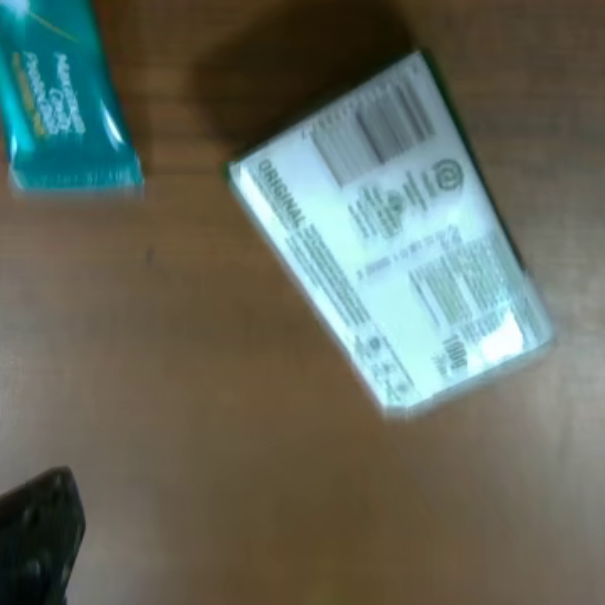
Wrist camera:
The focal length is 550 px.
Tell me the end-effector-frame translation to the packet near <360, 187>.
0.4 centimeters to the right, 4.2 centimeters up, 5.7 centimeters forward
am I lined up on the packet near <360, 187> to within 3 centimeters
no
